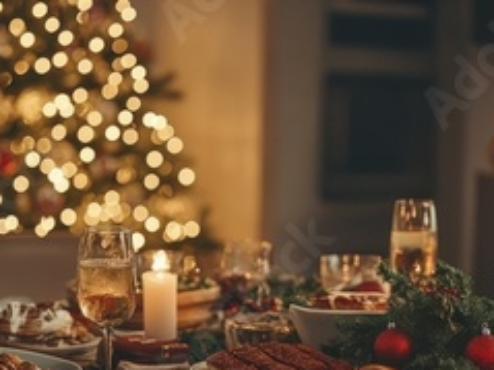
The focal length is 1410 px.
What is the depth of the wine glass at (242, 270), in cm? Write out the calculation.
Edges: (246, 239), (246, 306)
True size ≈ 12.4 cm
Size in the image = 306 - 239 = 67 px
Distance = focal length * true size / size in the image = 1410 * 12.4 / 67 = 261.0 cm
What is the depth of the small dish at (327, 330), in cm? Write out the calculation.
Edges: (288, 308), (384, 315)
True size ≈ 13.4 cm
Size in the image = sqrt((384 - 288)^2 + (315 - 308)^2) = 96 px
Distance = focal length * true size / size in the image = 1410 * 13.4 / 96 = 196.8 cm
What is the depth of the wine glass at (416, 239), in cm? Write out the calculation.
Edges: (414, 198), (414, 280)
True size ≈ 13.8 cm
Size in the image = 280 - 198 = 82 px
Distance = focal length * true size / size in the image = 1410 * 13.8 / 82 = 237.3 cm
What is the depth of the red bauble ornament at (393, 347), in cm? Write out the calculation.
Edges: (394, 326), (394, 367)
True size ≈ 5.2 cm
Size in the image = 367 - 326 = 41 px
Distance = focal length * true size / size in the image = 1410 * 5.2 / 41 = 178.8 cm
